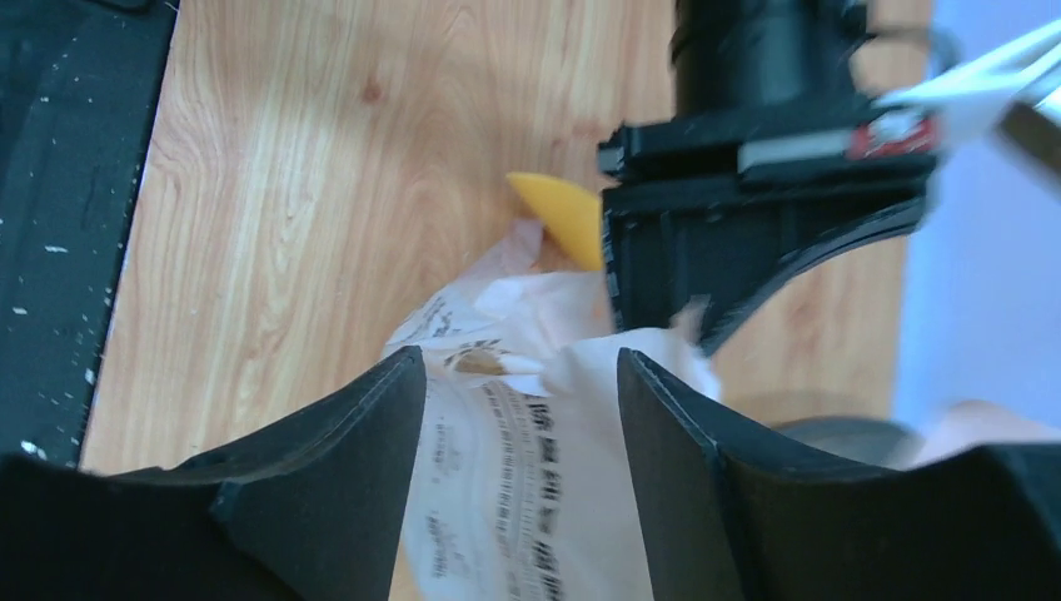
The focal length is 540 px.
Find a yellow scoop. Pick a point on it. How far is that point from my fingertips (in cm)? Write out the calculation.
Where the fingertips would meet: pixel (503, 362), depth ≈ 14.9 cm
Yellow scoop: pixel (564, 205), depth ≈ 35.9 cm
Forward = object depth − fingertip depth = 35.9 − 14.9 = 21.0 cm
Right of the fingertips ≈ 3.2 cm
Down from the fingertips ≈ -7.9 cm
Straight-line distance = √(forward² + right² + down²) = √(21.0² + 3.2² + (-7.9)²) = 22.7 cm
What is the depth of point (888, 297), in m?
0.588
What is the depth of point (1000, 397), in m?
0.524
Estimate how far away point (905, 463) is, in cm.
47.3
